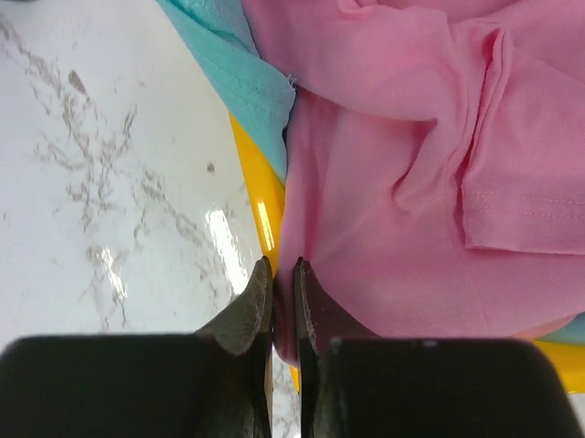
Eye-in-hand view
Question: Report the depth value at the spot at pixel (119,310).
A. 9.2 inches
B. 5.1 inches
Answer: A

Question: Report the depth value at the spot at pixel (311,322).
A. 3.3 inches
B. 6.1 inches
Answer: A

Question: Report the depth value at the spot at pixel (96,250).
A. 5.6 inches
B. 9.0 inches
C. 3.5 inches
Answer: B

